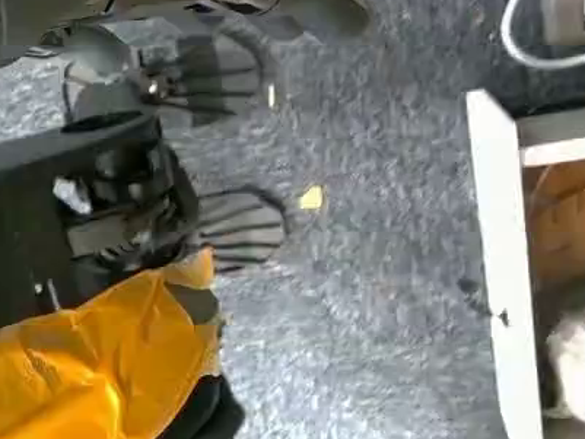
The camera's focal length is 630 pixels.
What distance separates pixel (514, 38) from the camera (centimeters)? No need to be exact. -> The camera is 80 cm from pixel (514, 38).
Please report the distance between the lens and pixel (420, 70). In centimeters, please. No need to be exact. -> Around 83 cm.
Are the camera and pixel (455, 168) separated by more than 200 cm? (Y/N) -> N.
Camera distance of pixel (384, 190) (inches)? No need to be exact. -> I'd say 35 in.
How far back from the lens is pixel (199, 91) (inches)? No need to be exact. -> 34 in.
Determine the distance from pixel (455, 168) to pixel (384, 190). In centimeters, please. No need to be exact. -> About 10 cm, straight-line.
